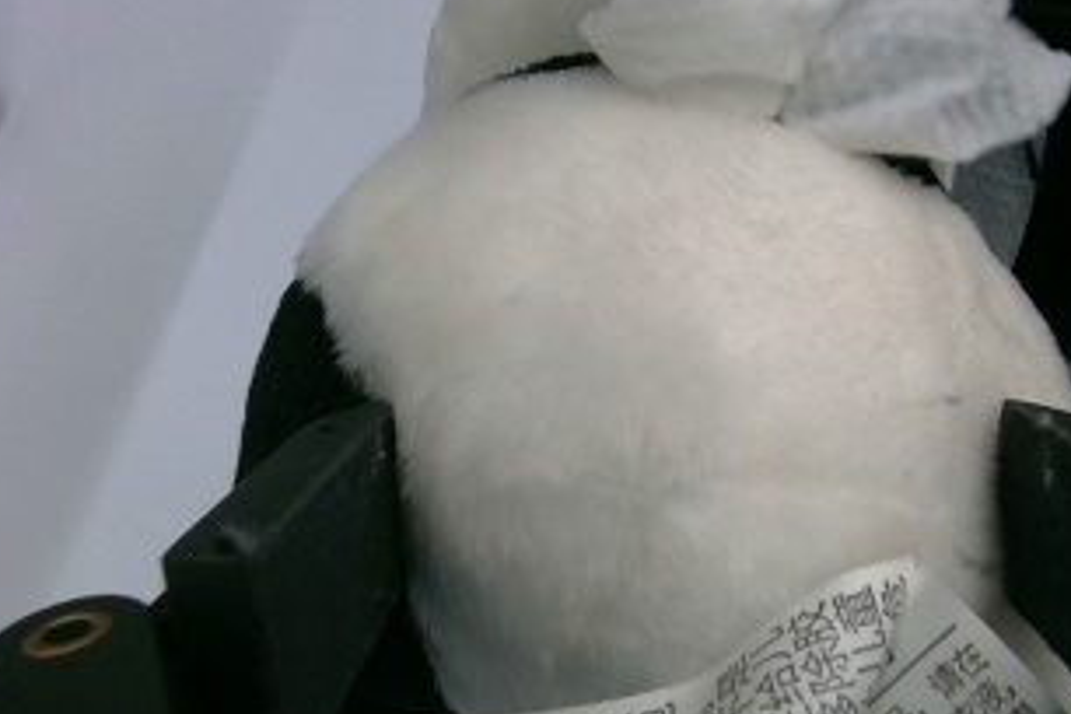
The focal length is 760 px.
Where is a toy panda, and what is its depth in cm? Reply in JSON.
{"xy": [694, 334], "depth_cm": 9.1}
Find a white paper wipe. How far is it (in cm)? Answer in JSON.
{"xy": [873, 712], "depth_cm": 7.7}
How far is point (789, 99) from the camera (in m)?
0.096
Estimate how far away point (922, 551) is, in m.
0.091
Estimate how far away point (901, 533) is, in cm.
9.1
